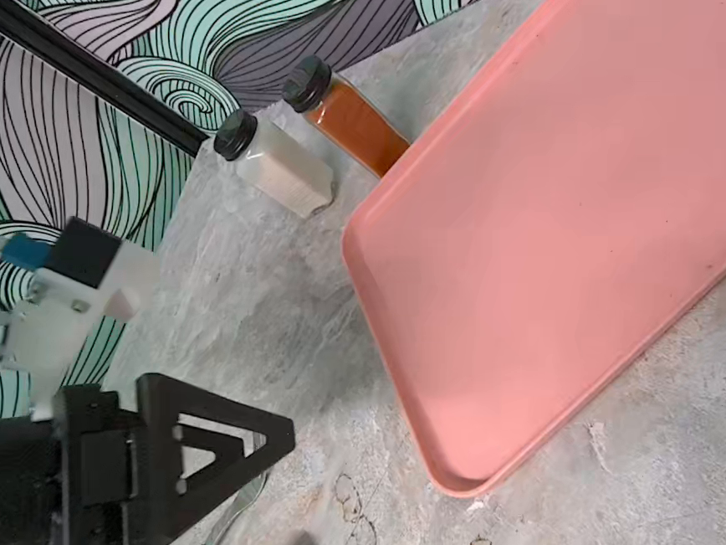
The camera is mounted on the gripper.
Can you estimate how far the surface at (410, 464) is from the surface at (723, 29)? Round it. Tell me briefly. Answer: Measured in 3D, the distance from the surface at (723, 29) to the surface at (410, 464) is 30 cm.
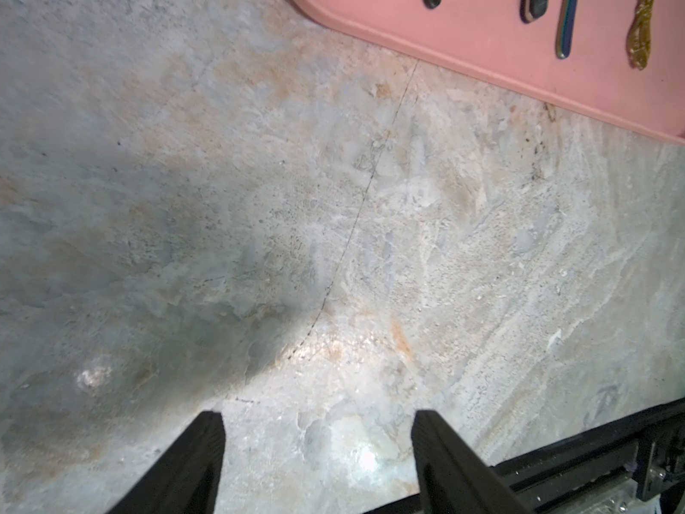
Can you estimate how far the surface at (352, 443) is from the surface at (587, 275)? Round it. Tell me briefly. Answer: Measured in 3D, the distance from the surface at (587, 275) to the surface at (352, 443) is 21 cm.
